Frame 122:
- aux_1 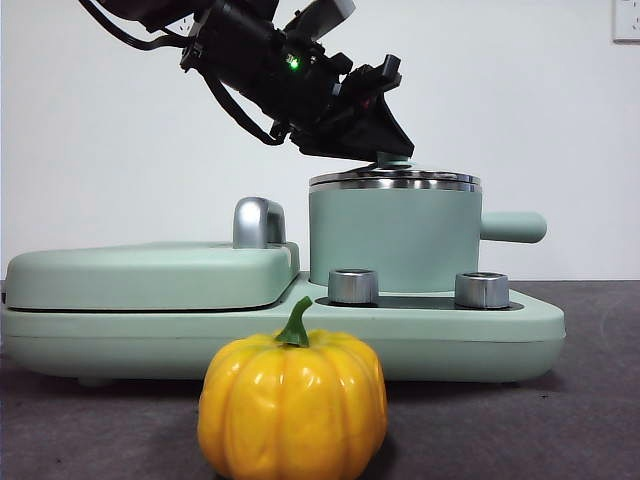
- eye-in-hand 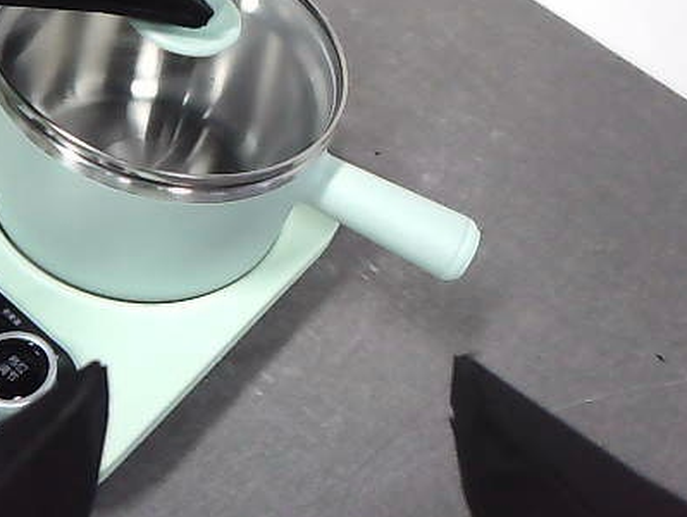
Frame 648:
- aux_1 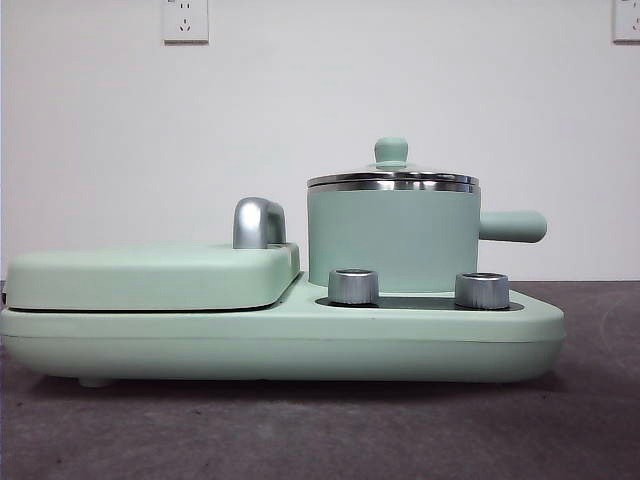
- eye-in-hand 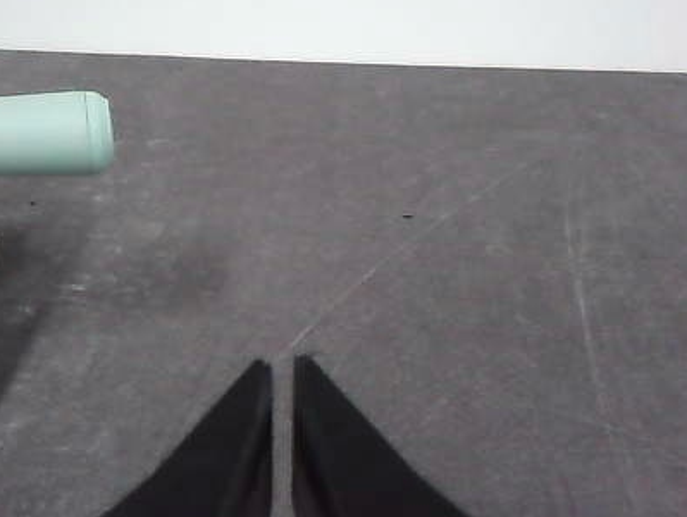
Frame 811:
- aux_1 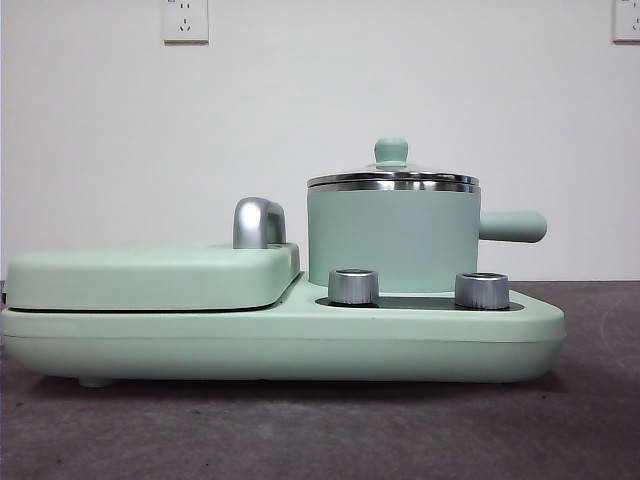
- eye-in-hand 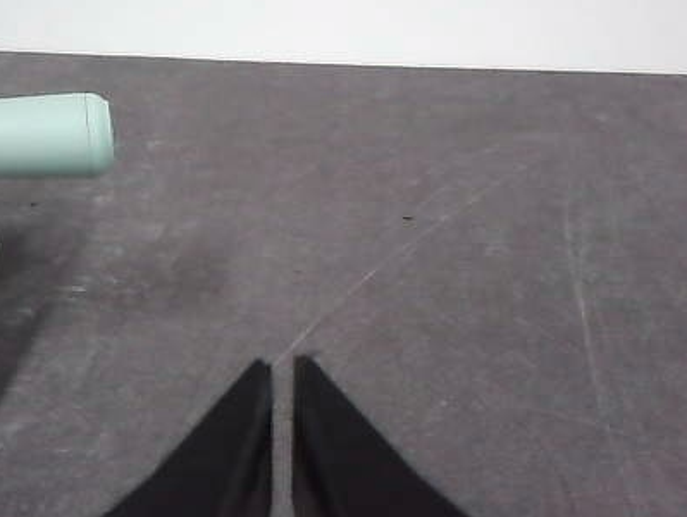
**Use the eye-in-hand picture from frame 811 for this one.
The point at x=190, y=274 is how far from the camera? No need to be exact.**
~0.40 meters.

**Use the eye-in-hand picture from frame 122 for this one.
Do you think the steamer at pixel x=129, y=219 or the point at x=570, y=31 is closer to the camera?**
The steamer at pixel x=129, y=219.

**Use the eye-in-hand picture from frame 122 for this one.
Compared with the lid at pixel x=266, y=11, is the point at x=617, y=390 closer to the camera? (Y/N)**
N.

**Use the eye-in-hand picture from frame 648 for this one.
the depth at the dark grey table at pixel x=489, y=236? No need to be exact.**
~0.46 meters.

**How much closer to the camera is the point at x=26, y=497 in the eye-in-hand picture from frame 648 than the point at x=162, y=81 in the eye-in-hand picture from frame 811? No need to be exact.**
0.37 meters.

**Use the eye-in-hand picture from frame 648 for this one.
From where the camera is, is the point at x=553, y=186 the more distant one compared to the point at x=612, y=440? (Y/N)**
Y.

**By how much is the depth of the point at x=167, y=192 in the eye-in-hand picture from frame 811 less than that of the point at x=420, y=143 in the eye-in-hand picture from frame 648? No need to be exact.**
0.09 meters.

